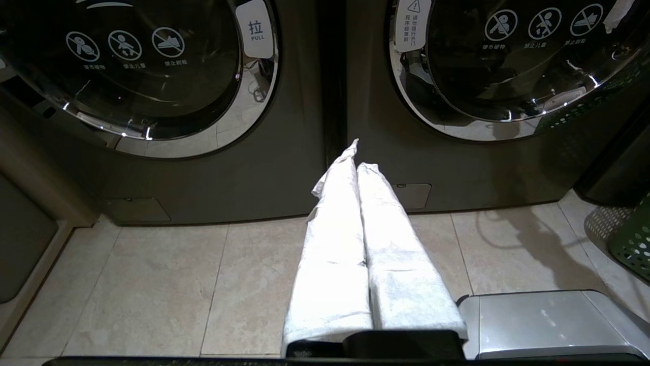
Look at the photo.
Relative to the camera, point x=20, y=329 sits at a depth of 858 mm.
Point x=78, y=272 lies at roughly 942 mm from the camera.
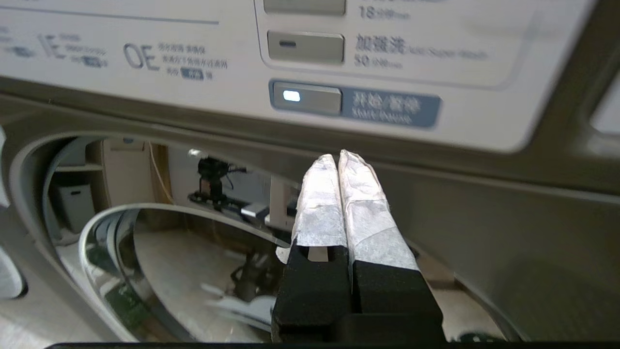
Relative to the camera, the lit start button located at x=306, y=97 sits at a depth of 132 mm.
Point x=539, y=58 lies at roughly 100 mm from the camera.
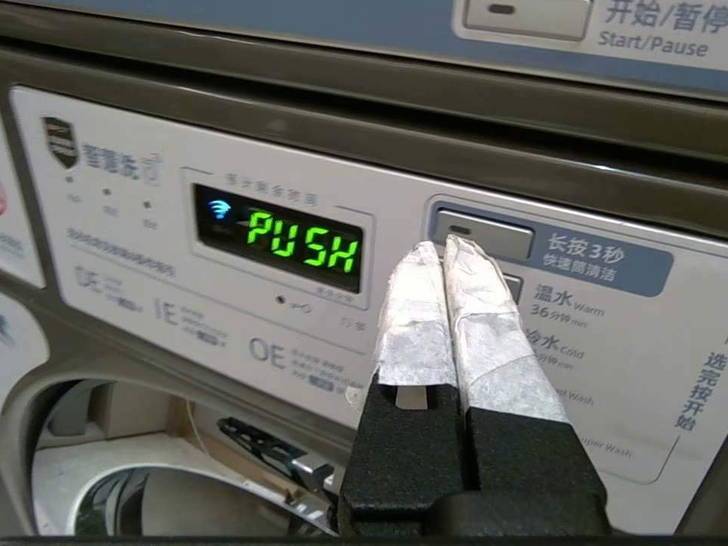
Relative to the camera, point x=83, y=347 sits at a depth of 260 mm.
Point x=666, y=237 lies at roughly 127 mm from the camera.
